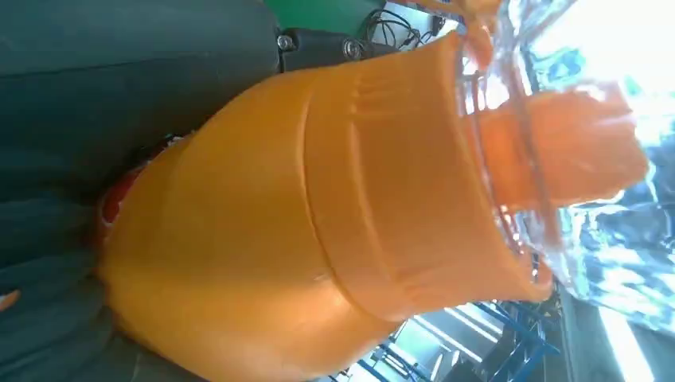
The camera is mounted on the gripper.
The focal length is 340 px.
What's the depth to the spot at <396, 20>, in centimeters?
68.1
